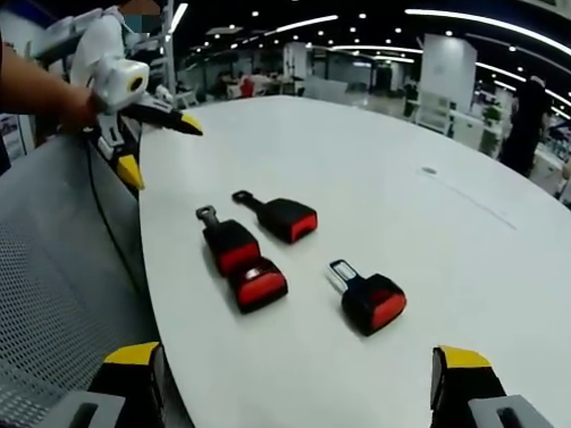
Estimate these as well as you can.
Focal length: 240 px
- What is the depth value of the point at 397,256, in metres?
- roughly 0.283 metres
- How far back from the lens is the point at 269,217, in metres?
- roughly 0.309 metres
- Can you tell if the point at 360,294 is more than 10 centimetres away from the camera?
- yes
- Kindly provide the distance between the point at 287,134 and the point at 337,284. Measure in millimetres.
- roughly 584 millimetres
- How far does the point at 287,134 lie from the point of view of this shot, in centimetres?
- roughly 73.1 centimetres
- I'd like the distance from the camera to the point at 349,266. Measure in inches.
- roughly 10.2 inches
